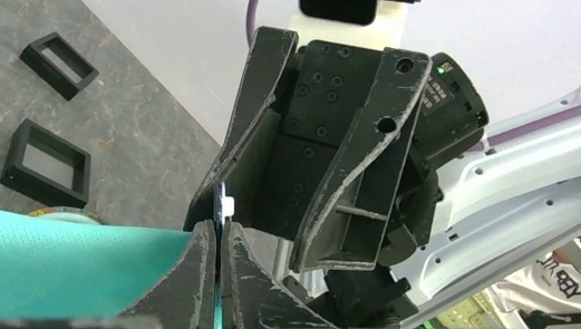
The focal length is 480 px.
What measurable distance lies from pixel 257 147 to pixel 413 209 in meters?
0.17

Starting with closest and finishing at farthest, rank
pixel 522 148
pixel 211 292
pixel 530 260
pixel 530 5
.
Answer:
1. pixel 211 292
2. pixel 522 148
3. pixel 530 260
4. pixel 530 5

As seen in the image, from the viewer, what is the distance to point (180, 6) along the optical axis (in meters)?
0.71

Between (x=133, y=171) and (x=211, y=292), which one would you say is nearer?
(x=211, y=292)

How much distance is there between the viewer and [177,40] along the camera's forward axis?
0.73 metres

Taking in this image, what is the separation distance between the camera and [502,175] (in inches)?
15.16

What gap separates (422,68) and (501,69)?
0.57 meters

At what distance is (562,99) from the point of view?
413 millimetres

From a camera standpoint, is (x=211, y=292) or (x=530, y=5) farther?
(x=530, y=5)

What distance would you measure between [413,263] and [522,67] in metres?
0.40

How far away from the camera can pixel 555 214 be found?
1.500ft

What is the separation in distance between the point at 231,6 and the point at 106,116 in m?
0.28

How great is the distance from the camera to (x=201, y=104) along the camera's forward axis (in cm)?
76.6

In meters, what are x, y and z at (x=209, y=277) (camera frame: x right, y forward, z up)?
(-0.017, 0.100, -0.024)

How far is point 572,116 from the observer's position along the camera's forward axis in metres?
0.40

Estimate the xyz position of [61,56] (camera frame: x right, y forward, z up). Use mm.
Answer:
(-265, 531, 126)

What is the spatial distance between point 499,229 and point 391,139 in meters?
0.31

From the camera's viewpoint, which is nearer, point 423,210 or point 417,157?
point 417,157

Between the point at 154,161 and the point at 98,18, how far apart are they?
282 millimetres

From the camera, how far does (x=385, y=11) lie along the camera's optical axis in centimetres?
25.7

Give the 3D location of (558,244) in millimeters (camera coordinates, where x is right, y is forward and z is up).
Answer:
(246, 481, -75)

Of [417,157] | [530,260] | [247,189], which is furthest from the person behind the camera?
[530,260]

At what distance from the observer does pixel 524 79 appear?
0.74 m
